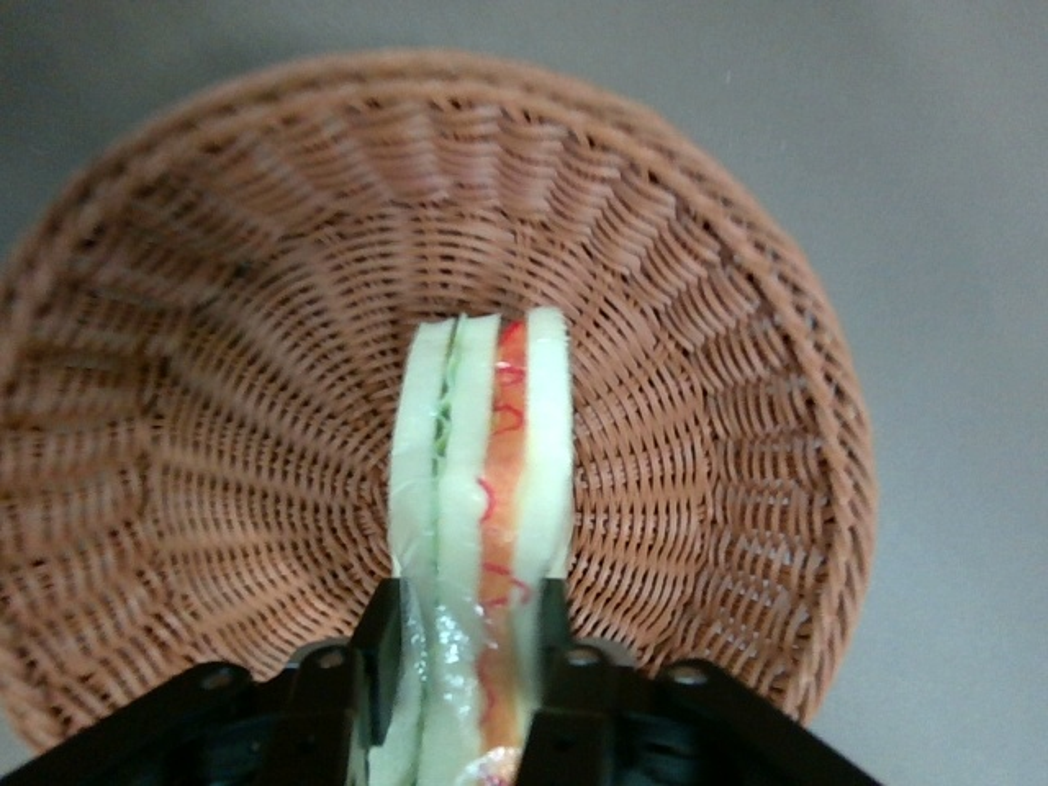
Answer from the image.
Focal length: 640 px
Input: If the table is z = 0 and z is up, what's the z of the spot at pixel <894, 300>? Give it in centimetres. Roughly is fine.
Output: approximately 0 centimeters
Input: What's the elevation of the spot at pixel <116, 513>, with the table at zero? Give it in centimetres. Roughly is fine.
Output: approximately 2 centimeters
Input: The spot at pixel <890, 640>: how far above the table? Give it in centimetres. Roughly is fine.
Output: approximately 0 centimeters
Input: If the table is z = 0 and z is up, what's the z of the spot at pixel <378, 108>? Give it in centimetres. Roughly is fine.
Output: approximately 5 centimeters
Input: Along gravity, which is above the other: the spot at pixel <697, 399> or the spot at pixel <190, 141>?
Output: the spot at pixel <190, 141>
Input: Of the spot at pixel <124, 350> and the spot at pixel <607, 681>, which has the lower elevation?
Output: the spot at pixel <124, 350>
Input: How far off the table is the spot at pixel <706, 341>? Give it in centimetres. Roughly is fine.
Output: approximately 3 centimeters
